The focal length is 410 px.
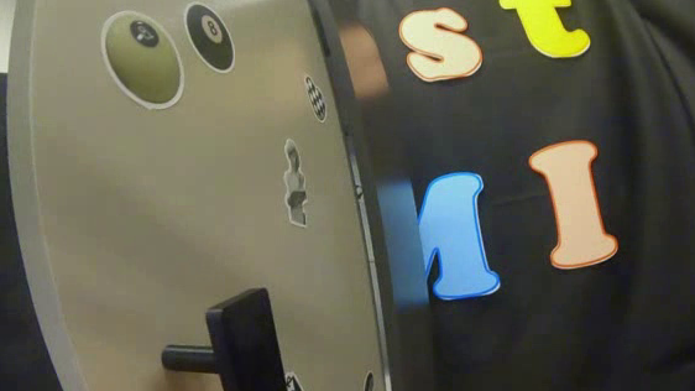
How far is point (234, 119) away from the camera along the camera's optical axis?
0.601 feet

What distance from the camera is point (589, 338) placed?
28.13 inches

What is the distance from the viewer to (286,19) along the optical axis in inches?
12.28

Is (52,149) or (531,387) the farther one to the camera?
(531,387)

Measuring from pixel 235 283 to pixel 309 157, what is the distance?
0.150 m

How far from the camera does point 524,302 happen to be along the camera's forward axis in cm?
77.3

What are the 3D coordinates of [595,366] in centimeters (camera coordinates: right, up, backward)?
(59.5, -41.1, -70.1)

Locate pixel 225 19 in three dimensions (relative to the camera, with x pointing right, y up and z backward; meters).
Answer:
(-0.064, 0.116, -0.198)

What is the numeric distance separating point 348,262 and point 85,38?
269 mm

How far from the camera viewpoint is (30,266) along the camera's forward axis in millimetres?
72

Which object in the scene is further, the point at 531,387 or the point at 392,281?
the point at 531,387

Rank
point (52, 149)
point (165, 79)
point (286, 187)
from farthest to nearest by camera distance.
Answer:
point (286, 187), point (165, 79), point (52, 149)

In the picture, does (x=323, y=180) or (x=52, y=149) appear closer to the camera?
(x=52, y=149)

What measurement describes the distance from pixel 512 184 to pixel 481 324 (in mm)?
347

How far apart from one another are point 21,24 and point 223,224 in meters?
0.114

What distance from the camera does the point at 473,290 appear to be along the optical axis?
0.809m

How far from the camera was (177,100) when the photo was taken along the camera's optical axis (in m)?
0.138

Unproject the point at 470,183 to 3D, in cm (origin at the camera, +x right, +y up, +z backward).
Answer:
(27.0, 3.3, -83.8)

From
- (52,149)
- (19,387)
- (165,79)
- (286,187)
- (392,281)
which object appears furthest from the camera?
(19,387)

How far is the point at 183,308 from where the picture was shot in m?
0.114

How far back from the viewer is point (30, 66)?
0.073 metres

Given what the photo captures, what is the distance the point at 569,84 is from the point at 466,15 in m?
0.307

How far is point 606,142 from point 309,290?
82.9 cm
